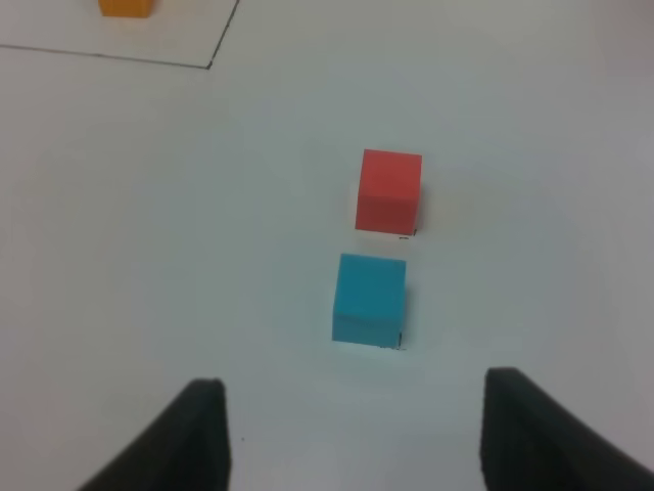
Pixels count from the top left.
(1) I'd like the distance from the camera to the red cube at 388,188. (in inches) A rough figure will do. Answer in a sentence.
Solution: The distance from the camera to the red cube at 388,188 is 16 inches.
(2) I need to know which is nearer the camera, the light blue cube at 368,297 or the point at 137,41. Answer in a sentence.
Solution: Measured from the camera, the closer of the light blue cube at 368,297 and the point at 137,41 is the light blue cube at 368,297.
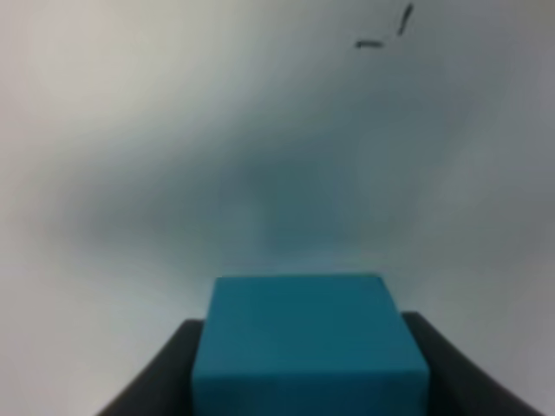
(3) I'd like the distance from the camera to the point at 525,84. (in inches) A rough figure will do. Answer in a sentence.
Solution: The distance from the camera to the point at 525,84 is 6 inches.
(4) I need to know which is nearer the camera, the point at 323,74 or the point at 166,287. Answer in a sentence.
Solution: Measured from the camera, the closer of the point at 323,74 and the point at 166,287 is the point at 323,74.
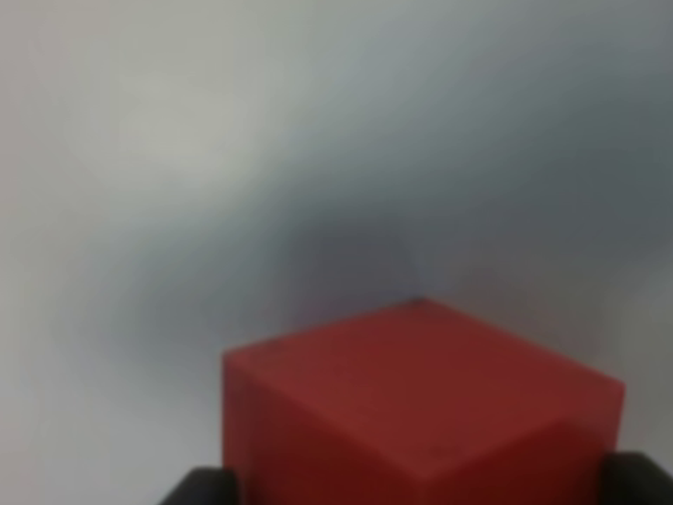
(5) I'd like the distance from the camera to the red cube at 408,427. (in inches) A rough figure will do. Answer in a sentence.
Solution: The distance from the camera to the red cube at 408,427 is 4 inches.
